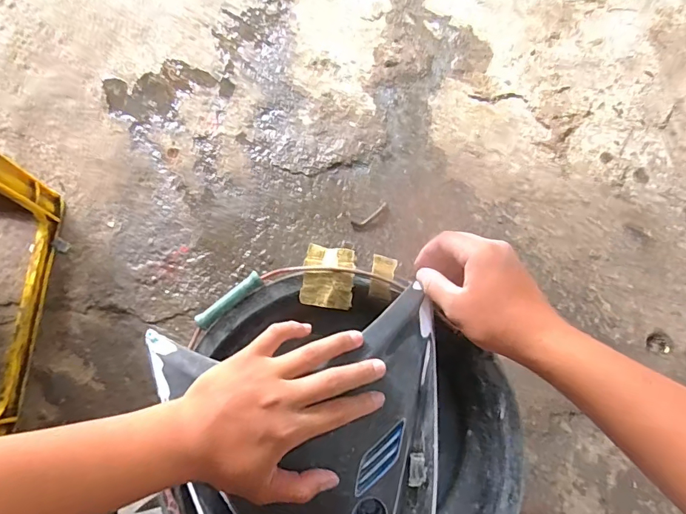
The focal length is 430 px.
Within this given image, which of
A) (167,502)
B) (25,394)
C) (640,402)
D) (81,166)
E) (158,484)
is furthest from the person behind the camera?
(81,166)

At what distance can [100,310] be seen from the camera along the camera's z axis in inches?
26.69

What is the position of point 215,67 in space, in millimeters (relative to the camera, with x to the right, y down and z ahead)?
(-237, -353, 800)

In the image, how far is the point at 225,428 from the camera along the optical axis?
32.2cm

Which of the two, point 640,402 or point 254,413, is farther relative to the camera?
point 254,413

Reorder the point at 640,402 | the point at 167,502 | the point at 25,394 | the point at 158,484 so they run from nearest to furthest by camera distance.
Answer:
the point at 640,402 < the point at 158,484 < the point at 167,502 < the point at 25,394

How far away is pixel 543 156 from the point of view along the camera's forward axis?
75.6 centimetres

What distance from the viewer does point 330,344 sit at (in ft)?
1.16

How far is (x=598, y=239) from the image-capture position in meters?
0.72

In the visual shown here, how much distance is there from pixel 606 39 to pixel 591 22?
0.157 ft

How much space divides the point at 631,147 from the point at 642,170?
0.147ft

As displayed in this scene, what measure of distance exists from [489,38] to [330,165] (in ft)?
1.34

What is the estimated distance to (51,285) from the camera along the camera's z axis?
68.6 centimetres

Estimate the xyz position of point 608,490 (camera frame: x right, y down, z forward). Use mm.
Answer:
(391, 344, 633)

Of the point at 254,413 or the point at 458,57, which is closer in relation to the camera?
the point at 254,413

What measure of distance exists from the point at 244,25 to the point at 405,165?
42.2 centimetres

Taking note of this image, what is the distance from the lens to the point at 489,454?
42.0 cm

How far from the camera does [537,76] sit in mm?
802

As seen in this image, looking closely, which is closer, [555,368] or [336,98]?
[555,368]

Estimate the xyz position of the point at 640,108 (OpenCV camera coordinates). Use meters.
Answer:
(0.542, -0.271, 0.785)

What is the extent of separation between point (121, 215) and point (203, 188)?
14.5 cm

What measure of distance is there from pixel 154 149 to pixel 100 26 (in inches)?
11.63

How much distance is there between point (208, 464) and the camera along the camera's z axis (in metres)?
0.32
